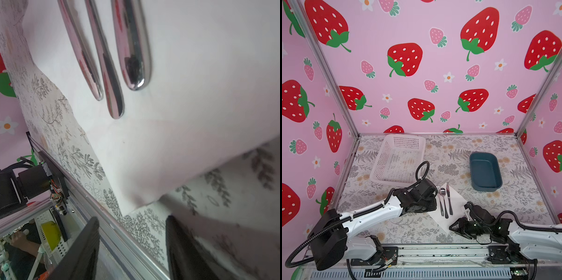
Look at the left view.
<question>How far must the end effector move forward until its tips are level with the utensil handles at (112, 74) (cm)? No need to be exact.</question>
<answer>3 centimeters</answer>
